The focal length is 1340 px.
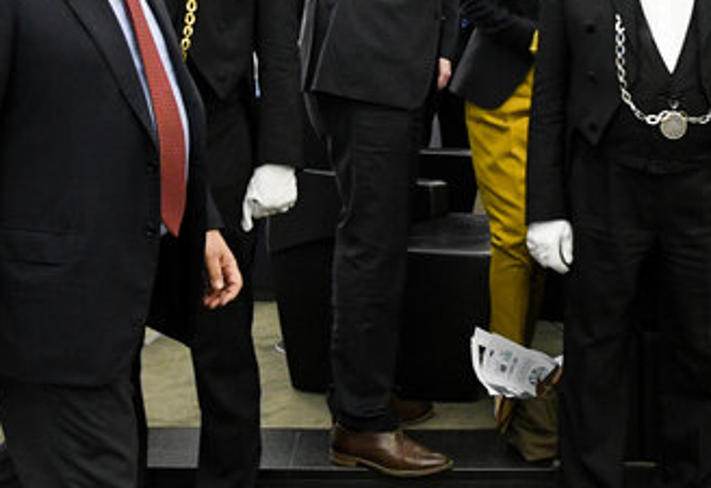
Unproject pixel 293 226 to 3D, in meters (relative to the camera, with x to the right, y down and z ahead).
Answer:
(-0.18, -0.05, 3.82)

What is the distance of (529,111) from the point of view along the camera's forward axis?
3253 millimetres

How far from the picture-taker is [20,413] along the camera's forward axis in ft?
6.96

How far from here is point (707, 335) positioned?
2939mm

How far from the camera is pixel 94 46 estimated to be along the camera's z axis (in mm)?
2029

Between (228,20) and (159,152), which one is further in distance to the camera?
(228,20)

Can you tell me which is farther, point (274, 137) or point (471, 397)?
point (471, 397)

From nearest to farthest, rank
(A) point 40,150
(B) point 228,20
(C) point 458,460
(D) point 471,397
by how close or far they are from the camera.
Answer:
(A) point 40,150, (B) point 228,20, (C) point 458,460, (D) point 471,397

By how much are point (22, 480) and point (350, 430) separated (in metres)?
1.19

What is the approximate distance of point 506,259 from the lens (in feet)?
11.7

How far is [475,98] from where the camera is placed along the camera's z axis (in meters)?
3.49

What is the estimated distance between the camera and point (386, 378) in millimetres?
3179

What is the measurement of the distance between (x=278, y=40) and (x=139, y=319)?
2.89ft

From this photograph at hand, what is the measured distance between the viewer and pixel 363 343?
10.3 ft

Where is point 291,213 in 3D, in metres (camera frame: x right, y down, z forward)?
(-0.18, -0.09, 3.83)

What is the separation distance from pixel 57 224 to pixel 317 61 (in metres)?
1.15

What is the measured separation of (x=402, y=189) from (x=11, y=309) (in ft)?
4.12

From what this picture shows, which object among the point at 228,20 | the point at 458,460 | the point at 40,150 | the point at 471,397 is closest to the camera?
the point at 40,150

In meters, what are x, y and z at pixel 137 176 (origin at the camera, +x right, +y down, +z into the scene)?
(-0.34, -0.11, 2.07)

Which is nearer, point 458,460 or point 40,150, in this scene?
point 40,150

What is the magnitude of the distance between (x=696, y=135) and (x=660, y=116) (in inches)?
3.6

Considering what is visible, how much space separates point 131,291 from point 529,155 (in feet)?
3.77

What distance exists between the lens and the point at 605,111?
2.82 m
